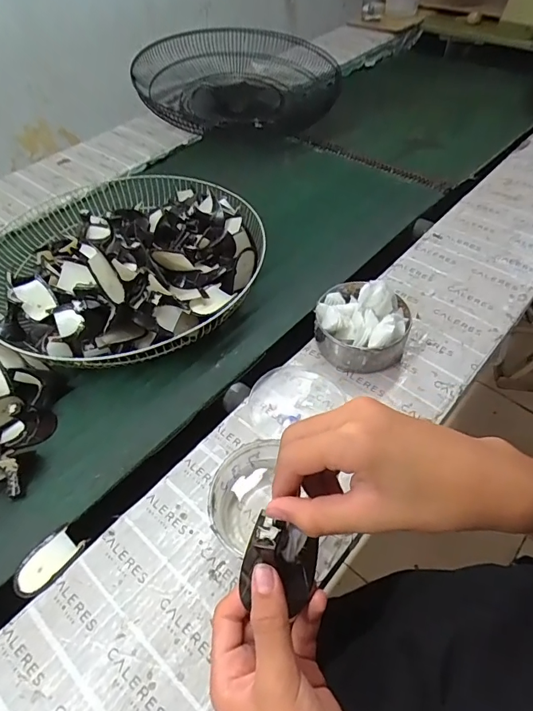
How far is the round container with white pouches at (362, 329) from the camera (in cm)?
57.0
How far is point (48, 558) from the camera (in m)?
0.443
